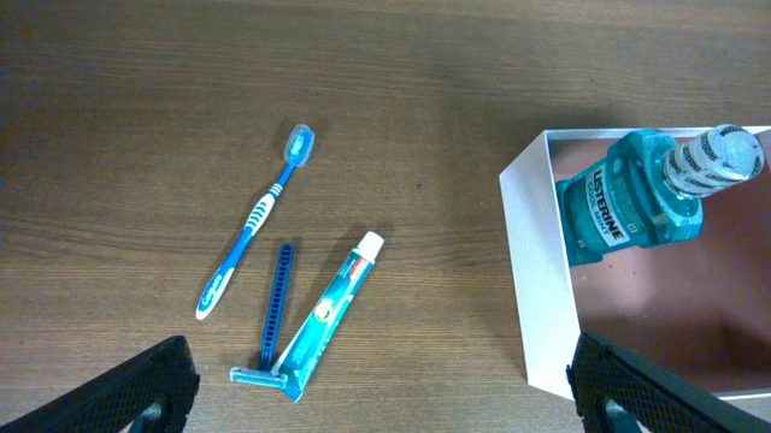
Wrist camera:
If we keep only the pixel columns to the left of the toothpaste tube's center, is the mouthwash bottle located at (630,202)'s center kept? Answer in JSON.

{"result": "no"}

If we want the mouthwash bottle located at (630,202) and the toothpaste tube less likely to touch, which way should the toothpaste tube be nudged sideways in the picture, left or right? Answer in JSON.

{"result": "left"}

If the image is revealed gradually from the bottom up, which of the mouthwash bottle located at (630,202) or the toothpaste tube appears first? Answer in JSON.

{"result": "the toothpaste tube"}

